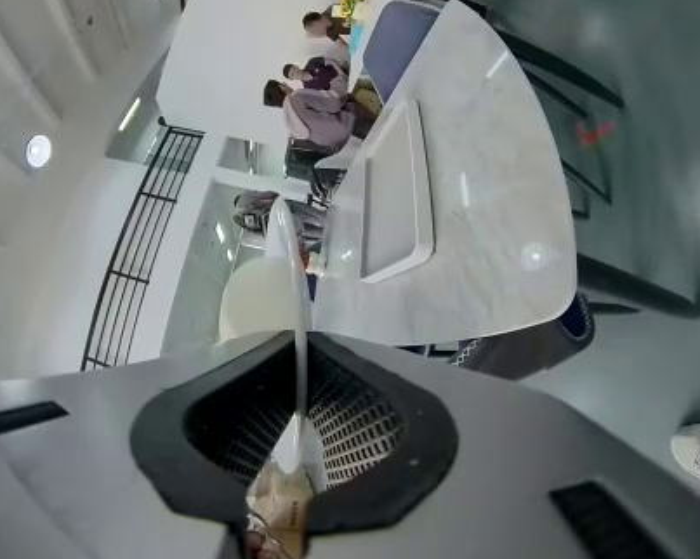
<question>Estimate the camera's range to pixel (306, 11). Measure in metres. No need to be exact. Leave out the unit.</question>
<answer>1.78</answer>
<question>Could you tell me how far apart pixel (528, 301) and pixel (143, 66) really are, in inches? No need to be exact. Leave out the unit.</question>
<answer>274</answer>
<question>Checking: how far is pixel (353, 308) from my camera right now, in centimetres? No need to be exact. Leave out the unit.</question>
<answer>75</answer>
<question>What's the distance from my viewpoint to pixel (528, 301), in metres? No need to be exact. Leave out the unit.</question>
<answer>0.25</answer>
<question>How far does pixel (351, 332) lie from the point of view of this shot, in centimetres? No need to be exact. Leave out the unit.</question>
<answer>73</answer>
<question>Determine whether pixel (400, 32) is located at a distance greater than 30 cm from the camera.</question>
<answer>yes</answer>
